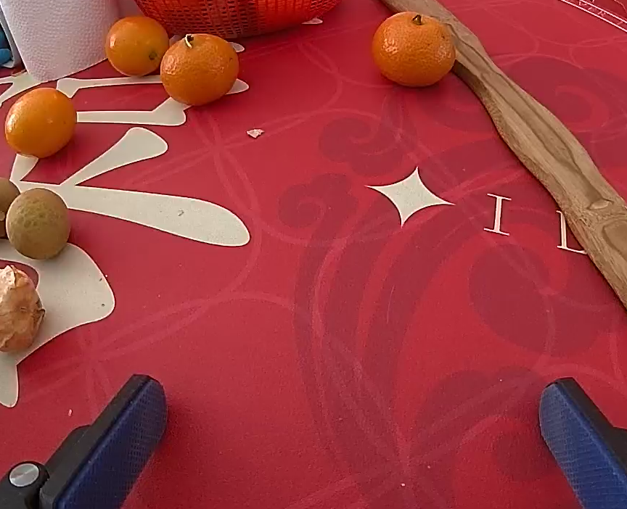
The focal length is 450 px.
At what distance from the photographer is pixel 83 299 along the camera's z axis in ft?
0.453

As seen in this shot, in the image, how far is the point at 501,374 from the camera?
4.49 inches

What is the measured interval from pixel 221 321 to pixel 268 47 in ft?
0.531

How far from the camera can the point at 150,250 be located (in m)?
0.148

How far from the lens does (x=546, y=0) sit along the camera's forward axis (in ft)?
0.884

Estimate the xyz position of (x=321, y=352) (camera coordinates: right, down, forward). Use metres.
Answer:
(0.002, 0.027, 0.123)

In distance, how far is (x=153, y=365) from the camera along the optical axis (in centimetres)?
12.3

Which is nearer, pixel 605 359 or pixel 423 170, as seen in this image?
pixel 605 359

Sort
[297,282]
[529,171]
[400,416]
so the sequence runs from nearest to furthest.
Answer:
[400,416] < [297,282] < [529,171]

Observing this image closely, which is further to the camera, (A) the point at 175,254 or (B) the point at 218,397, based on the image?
(A) the point at 175,254

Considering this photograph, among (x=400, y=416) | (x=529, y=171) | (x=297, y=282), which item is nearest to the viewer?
(x=400, y=416)

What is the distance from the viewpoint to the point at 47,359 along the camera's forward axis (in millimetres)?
125

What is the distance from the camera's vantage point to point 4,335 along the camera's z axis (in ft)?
0.371

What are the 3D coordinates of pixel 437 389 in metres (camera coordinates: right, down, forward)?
(0.033, 0.037, 0.114)

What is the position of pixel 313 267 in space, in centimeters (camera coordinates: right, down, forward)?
(0.0, 0.4, 13.9)

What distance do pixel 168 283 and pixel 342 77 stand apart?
0.128 meters

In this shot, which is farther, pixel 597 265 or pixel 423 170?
pixel 423 170

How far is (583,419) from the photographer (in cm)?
8.1

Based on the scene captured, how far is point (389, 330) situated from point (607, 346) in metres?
0.070

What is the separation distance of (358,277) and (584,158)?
104mm

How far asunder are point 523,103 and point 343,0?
152 millimetres

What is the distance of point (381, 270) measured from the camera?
137 millimetres

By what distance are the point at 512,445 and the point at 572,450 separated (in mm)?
21
